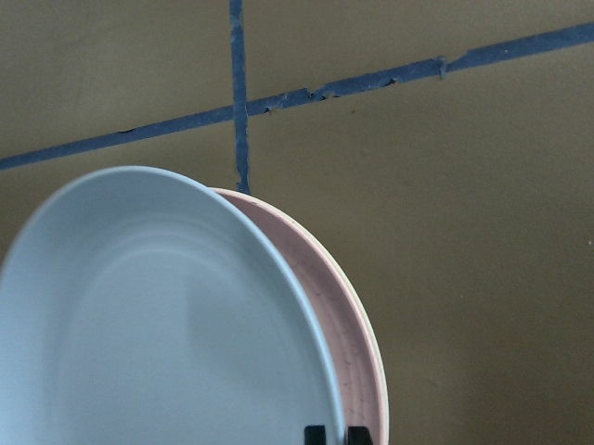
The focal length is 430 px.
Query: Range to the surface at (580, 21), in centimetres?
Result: ~20.9 cm
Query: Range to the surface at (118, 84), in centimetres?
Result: ~32.4 cm
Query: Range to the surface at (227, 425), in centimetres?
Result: ~19.9 cm
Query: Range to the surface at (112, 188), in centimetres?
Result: ~20.8 cm
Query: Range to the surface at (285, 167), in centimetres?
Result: ~26.3 cm
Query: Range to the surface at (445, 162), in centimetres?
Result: ~22.7 cm
